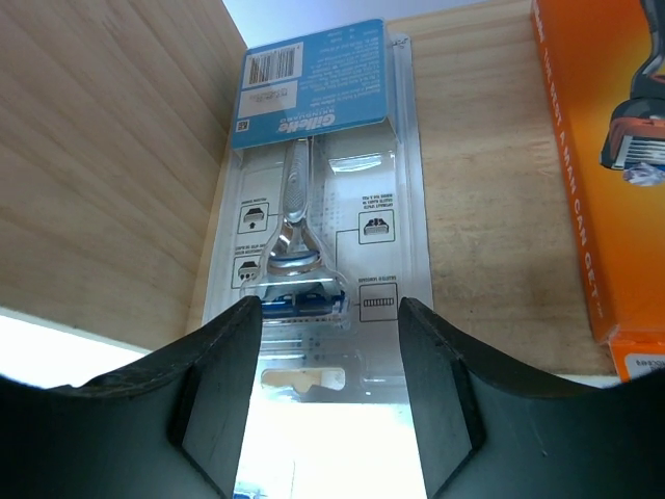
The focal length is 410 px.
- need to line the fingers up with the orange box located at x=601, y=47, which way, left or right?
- right
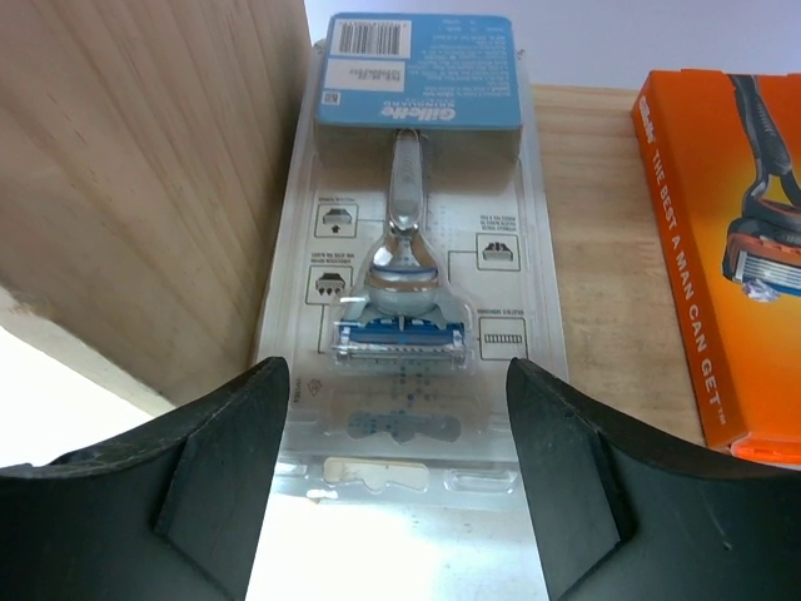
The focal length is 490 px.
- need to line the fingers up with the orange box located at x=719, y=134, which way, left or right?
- right
